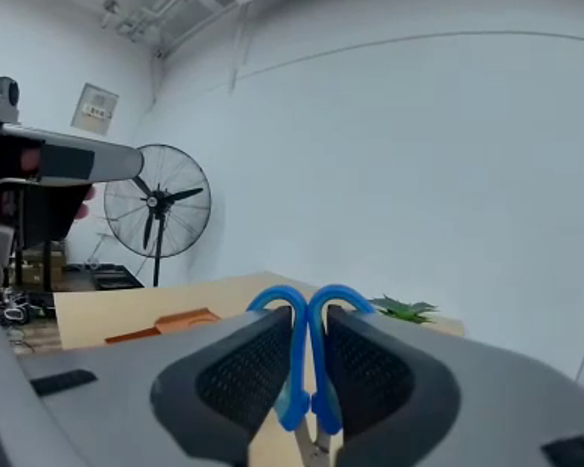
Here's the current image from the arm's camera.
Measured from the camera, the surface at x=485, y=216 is 713 mm away.
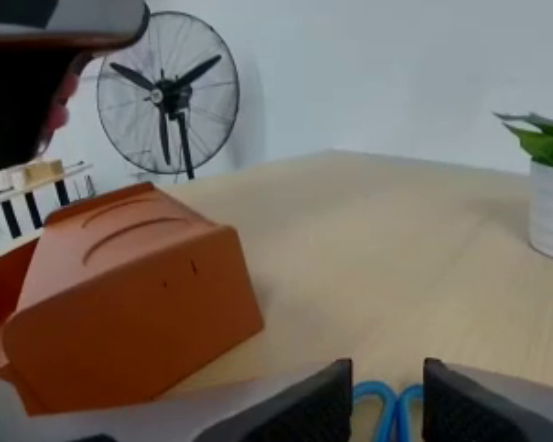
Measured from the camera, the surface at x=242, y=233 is 372 mm away.
